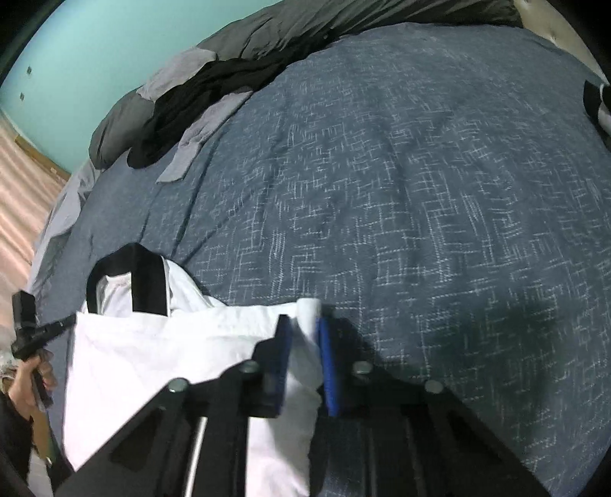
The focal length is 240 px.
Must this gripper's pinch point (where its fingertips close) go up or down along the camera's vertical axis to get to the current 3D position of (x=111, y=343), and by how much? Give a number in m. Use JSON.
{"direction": "down", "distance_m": 0.048}

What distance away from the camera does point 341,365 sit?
0.274 feet

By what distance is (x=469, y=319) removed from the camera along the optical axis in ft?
0.310

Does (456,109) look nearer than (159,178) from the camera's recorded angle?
Yes

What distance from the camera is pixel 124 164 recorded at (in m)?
0.588

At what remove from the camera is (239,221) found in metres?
0.189

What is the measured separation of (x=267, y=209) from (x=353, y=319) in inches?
4.33

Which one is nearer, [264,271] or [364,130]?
[264,271]

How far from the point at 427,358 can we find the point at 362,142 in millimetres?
166

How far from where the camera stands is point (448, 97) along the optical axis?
6.48 inches

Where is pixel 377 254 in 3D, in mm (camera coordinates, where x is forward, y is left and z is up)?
(130, -42, 4)

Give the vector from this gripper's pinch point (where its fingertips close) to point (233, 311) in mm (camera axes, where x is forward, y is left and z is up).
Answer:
(9, 45, 6)

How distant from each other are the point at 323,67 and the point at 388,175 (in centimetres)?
32.1

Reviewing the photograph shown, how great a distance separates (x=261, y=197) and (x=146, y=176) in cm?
36.5

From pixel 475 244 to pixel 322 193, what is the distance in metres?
0.110

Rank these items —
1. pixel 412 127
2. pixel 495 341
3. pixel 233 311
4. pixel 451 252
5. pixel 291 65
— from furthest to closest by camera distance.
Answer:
1. pixel 291 65
2. pixel 412 127
3. pixel 233 311
4. pixel 451 252
5. pixel 495 341

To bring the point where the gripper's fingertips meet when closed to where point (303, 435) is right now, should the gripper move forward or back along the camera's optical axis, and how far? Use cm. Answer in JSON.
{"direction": "back", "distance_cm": 3.4}

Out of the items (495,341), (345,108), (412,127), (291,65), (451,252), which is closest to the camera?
(495,341)

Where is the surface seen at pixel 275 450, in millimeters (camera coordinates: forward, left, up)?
(87, 14, -93)

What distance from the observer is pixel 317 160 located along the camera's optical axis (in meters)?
0.187

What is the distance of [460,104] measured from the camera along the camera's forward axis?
0.154 m

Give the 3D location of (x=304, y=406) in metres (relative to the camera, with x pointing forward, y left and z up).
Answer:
(0.102, 0.000, -0.072)

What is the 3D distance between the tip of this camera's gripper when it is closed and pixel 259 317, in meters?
0.028

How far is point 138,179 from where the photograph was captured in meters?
0.402

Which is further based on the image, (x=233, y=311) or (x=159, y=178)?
(x=159, y=178)

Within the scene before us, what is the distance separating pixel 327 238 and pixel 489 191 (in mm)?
117

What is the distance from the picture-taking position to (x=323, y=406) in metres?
0.103
